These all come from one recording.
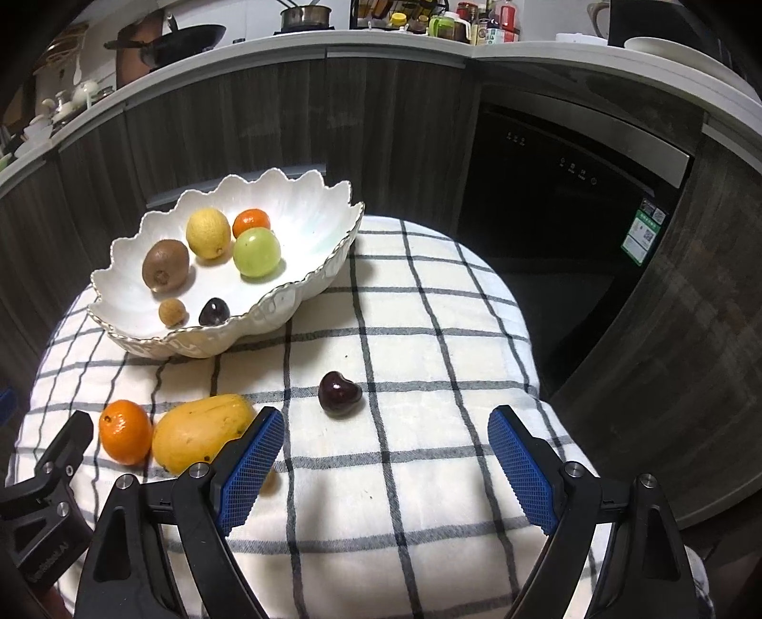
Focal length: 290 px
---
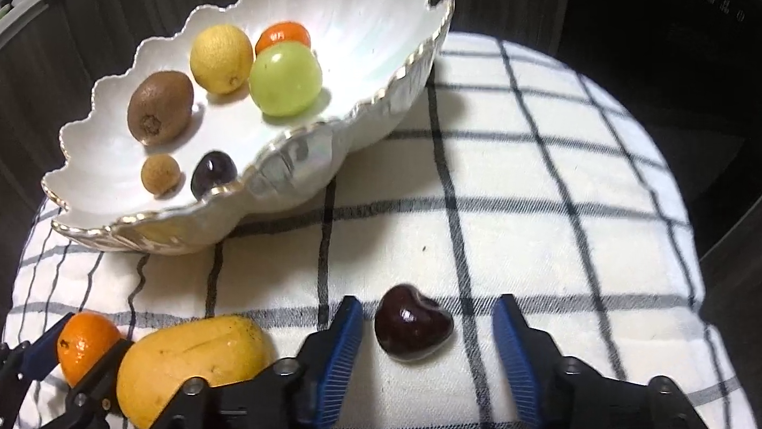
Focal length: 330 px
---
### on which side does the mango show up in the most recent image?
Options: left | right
left

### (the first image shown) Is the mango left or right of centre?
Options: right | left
left

